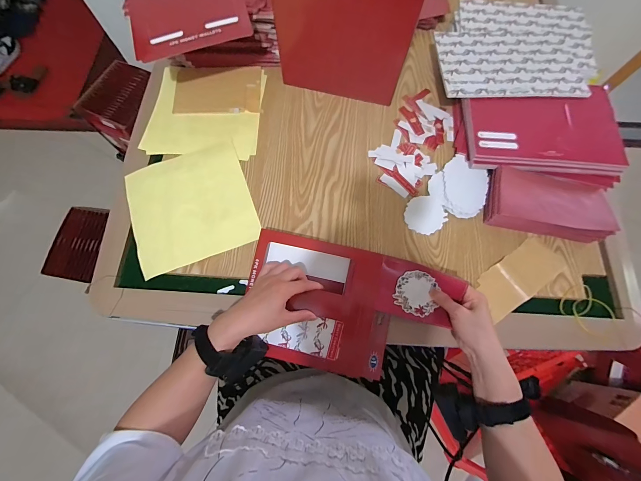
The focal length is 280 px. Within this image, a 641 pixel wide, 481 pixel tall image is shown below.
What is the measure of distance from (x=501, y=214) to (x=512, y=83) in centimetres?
24.6

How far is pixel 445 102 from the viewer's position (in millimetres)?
569

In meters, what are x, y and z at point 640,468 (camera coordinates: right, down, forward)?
(0.481, 0.342, 0.428)

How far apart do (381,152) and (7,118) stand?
1.55 metres

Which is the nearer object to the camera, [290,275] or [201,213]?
[290,275]

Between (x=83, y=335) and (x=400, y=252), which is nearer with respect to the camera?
(x=400, y=252)

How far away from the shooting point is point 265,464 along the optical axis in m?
0.27

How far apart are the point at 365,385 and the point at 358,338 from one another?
212 millimetres

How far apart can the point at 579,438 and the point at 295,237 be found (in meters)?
0.66

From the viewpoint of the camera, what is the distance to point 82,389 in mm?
933

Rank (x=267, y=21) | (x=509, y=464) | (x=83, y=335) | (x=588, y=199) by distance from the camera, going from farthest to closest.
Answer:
(x=83, y=335) → (x=267, y=21) → (x=588, y=199) → (x=509, y=464)

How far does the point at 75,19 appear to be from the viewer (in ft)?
4.07

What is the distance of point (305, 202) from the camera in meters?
0.50

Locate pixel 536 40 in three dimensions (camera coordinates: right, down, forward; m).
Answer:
(0.409, -0.380, 0.540)

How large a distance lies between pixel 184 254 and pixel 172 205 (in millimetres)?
89

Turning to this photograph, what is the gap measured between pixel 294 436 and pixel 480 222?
430 millimetres

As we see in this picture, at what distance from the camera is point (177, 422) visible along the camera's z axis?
0.34 metres

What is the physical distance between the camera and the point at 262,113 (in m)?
0.56

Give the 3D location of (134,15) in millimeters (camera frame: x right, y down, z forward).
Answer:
(-314, -379, 481)

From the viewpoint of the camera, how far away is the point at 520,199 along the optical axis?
456mm

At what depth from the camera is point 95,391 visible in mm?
951

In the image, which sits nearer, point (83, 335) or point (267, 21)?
point (267, 21)

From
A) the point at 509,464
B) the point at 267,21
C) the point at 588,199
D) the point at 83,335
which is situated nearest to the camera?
the point at 509,464
